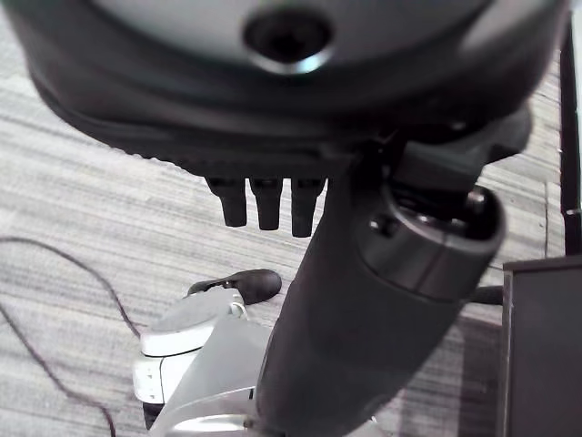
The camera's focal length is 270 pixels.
1. Is the surface at (96, 293) or is the surface at (387, 28) the farther one from the camera?
A) the surface at (96, 293) B) the surface at (387, 28)
A
2. Tell me how far into the scene the surface at (111, 379) sits, measured from the camera.
A) 0.28 meters B) 1.02 meters C) 0.53 meters D) 1.96 meters
C
3. which of the surface at (58, 367) and the surface at (309, 342) does the camera see from farther away
A) the surface at (309, 342) B) the surface at (58, 367)
B
4. quick check: the surface at (546, 415) or the surface at (126, 292) closer to cam?
A) the surface at (546, 415) B) the surface at (126, 292)
A
5. Length of the straight line joining the surface at (58, 367) and the surface at (309, 342)?
A) 0.66 meters B) 0.33 meters
A
